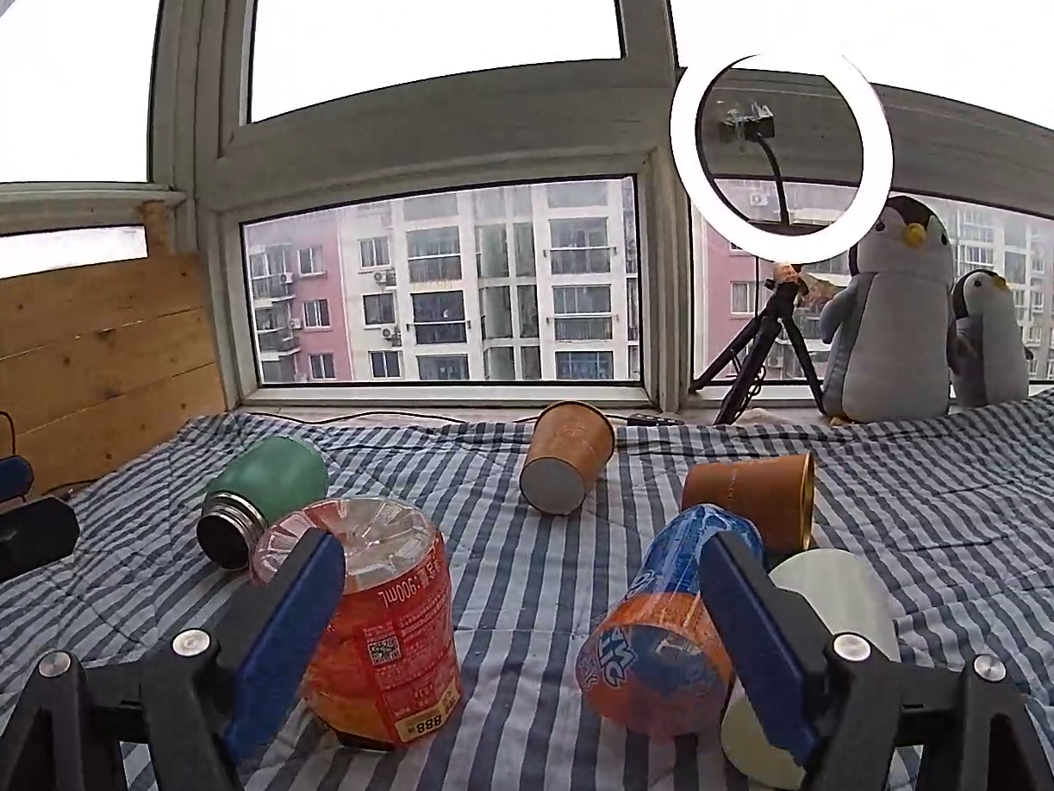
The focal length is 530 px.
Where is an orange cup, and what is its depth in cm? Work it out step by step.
Position in the image: (571, 437)
Endpoints: (531, 441), (598, 474)
Span in the image = √((598 - 531)² + (474 - 441)²) = 75 px
Actual span ≈ 6.0 cm
Distance = focal length · actual span / span in the image = 530 · 6.0 / 75 = 42.4 cm
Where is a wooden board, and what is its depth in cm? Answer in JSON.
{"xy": [69, 312], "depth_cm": 49.1}
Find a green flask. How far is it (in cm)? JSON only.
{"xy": [280, 476], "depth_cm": 37.2}
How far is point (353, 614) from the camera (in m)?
0.170
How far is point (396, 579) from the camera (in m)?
0.177
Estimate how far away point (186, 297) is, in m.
0.715
